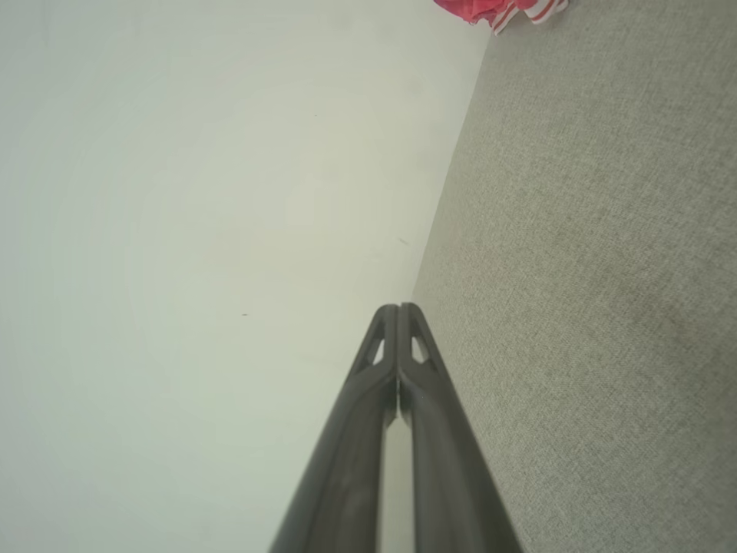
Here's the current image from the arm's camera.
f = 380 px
Looking through the camera, point (411, 257) is about 629 millimetres away.
The depth of point (563, 167) is 216 millimetres.
The camera depth at point (599, 214) is 175 millimetres.
Straight-line distance, point (563, 167) to point (347, 30): 428 millimetres.
Relative to the camera, point (164, 258) sits at a depth of 626 millimetres.
Along the camera's viewing axis, point (223, 312) is 667 millimetres out.
As far as I can tell, point (347, 30) is 524 millimetres from the camera.
The depth of point (666, 64) is 154 millimetres.
